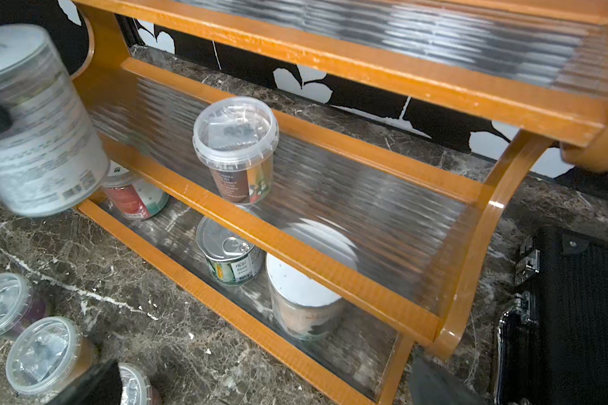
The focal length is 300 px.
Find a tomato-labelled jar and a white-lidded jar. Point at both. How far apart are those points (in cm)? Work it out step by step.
Tomato-labelled jar: pixel (138, 198), depth ≈ 41.9 cm
White-lidded jar: pixel (236, 132), depth ≈ 24.4 cm
Difference in the image plane ≈ 15.9 cm
Depth difference = 41.9 - 24.4 = 17.5 cm
Distance = √(difference in the image plane² + depth difference²) = √(15.9² + 17.5²) = 23.6 cm
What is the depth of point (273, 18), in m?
0.190
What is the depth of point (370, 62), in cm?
14.2
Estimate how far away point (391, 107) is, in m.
0.551
